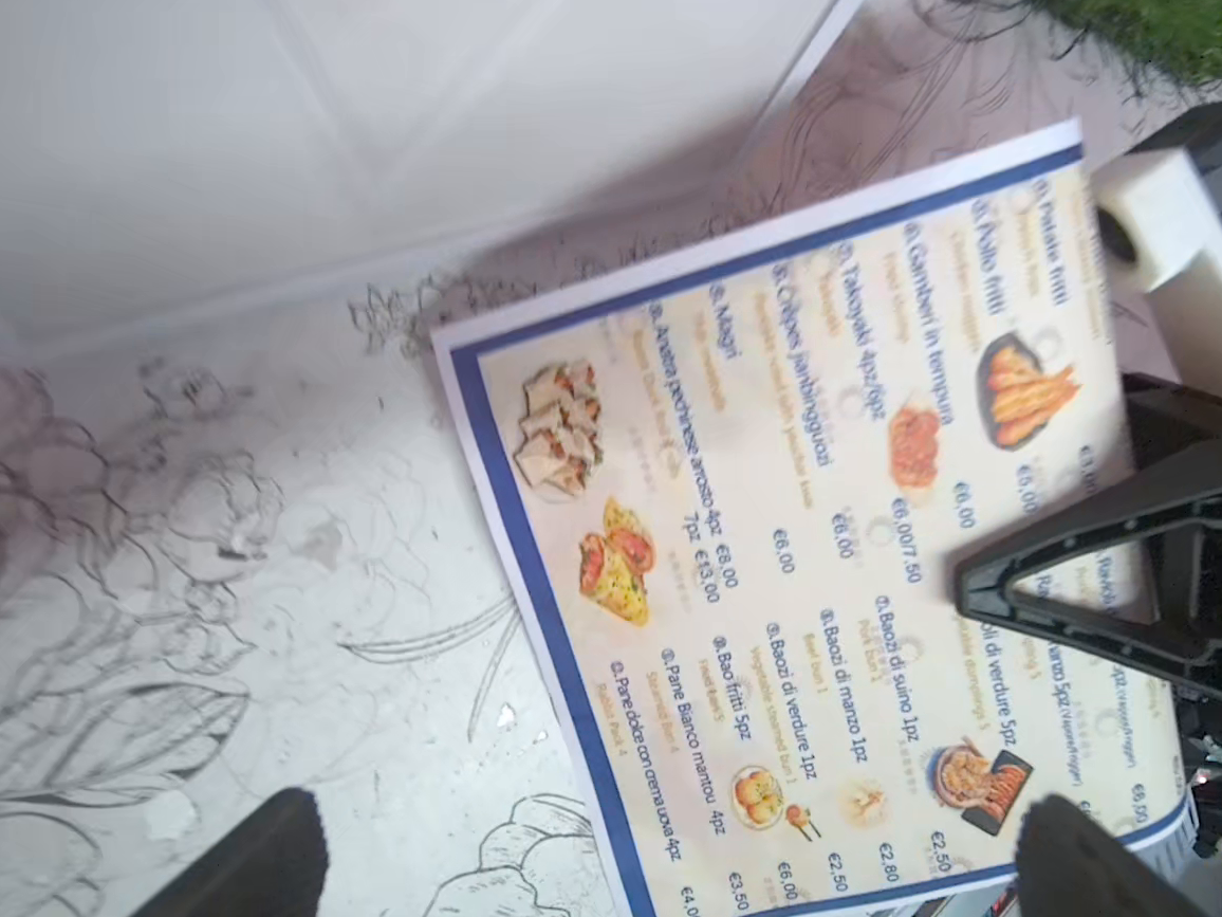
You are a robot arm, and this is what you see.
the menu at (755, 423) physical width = 18 centimeters
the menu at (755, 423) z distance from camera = 21 centimeters
